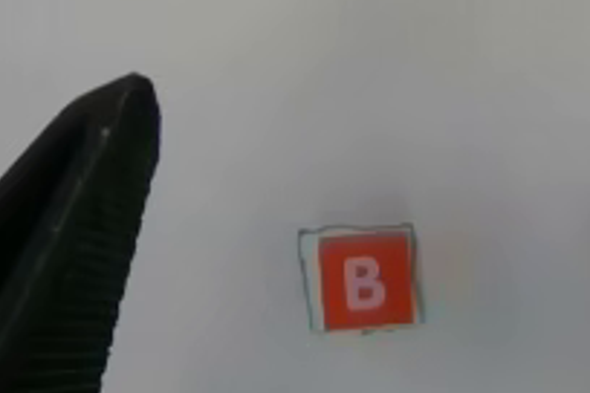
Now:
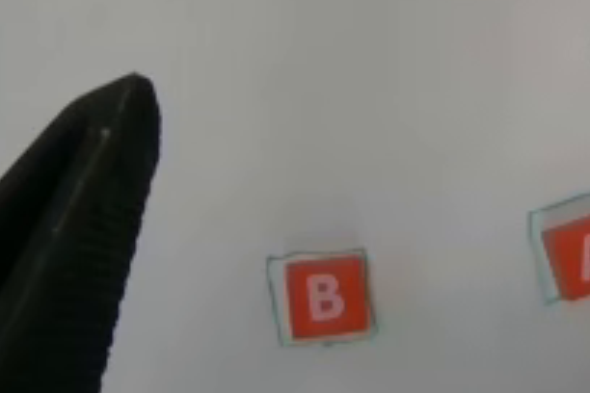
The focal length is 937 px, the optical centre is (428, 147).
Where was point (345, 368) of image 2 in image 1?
[385, 359]
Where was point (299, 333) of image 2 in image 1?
[333, 323]
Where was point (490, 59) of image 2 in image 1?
[572, 4]
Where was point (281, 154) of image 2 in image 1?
[319, 112]
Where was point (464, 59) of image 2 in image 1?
[541, 3]
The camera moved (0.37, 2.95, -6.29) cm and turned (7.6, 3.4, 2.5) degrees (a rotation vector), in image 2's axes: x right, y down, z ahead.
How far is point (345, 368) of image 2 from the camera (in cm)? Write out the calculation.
Same point in image 1: (385, 359)
Lens distortion: small
Without the rotation = (385, 359) rotated by (-7.6, -3.4, -2.5) degrees = (339, 499)
Shift in y = 499 − 368 = 131 px
Pixels from centre = 499 − 147 = 352 px
Depth = (focal length × move down − pixels from centre × move ahead) / shift = (937 × 2.95 − 352 × (-6.29)) / 131 = (2764.15 − (-2214.08)) / 131 = 4978.23 / 131 = 38.0 cm
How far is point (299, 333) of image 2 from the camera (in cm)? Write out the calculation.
Same point in image 1: (333, 323)
Lens distortion: small
Without the rotation = (333, 323) rotated by (-7.6, -3.4, -2.5) degrees = (283, 463)
Shift in y = 463 − 333 = 130 px
Pixels from centre = 463 − 147 = 316 px
Depth = (focal length × move down − pixels from centre × move ahead) / shift = (937 × 2.95 − 316 × (-6.29)) / 130 = (2764.15 − (-1987.64)) / 130 = 4751.79 / 130 = 36.6 cm
